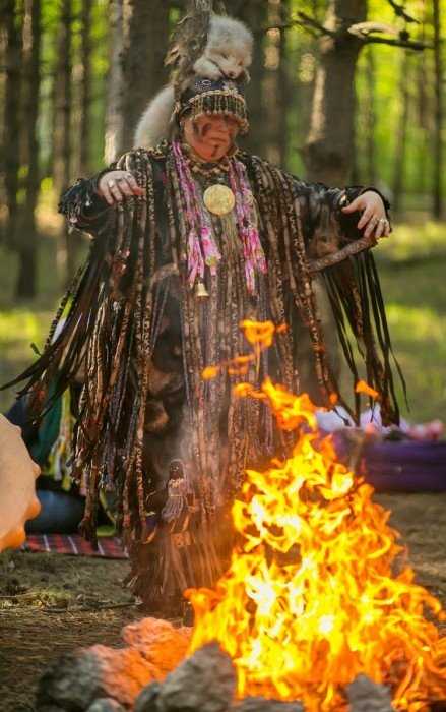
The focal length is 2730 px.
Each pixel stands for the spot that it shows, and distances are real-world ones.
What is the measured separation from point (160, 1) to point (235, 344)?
7429 mm

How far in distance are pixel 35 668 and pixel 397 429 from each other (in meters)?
8.98

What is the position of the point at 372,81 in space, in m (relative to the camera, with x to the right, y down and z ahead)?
(3.27, -6.00, 59.72)

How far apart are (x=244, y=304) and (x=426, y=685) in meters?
2.63

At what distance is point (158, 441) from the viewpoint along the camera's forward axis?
1048 cm

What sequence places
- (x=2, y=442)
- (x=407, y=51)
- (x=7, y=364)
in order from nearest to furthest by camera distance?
1. (x=2, y=442)
2. (x=407, y=51)
3. (x=7, y=364)

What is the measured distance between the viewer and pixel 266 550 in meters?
13.0

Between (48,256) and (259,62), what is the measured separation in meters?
23.3

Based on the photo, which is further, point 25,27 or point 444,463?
point 25,27

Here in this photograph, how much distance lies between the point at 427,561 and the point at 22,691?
209 inches

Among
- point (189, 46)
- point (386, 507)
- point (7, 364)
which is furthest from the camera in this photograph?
point (7, 364)

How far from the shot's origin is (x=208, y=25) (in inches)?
405

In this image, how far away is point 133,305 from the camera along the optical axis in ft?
33.5

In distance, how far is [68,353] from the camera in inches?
414

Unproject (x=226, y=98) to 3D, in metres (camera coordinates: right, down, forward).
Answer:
(0.01, -0.96, 10.19)

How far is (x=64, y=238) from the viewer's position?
1394 inches

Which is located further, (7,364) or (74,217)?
(7,364)

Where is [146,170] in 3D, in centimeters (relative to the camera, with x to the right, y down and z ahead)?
(-29, -70, 1027)

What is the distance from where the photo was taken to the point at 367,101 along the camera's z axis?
61.7 metres

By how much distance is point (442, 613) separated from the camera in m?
9.87

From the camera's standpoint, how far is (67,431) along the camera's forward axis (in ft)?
46.8

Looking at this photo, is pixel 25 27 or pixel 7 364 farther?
pixel 25 27

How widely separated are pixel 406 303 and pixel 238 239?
96.1 ft
